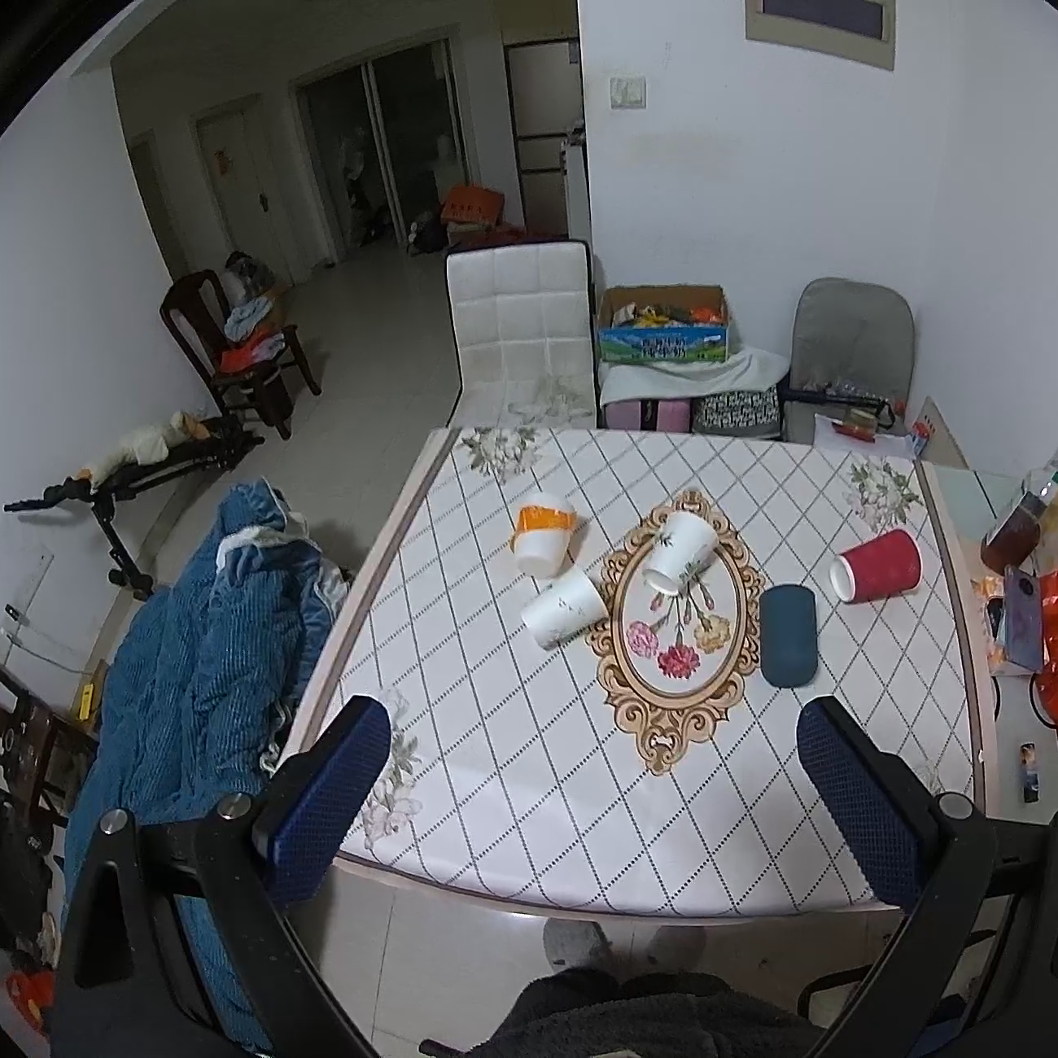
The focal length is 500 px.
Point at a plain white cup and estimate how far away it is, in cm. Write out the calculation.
Position in the image: (562, 605)
Opposite edges: (532, 636), (596, 586)
Apparent size = sqrt((596 - 532)**2 + (636 - 586)**2) = 81 px
Real size ~ 9.1 cm
Distance from the camera = focal length * real size / apparent size = 500 * 9.1 / 81 = 56.2 cm
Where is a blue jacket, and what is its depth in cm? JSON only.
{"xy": [204, 669], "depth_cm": 80.8}
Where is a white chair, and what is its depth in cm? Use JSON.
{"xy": [522, 334], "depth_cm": 128.5}
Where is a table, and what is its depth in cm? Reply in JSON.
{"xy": [554, 812], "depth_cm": 46.8}
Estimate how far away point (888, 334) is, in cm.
114.5
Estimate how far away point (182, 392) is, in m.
1.626
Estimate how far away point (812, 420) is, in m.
1.244
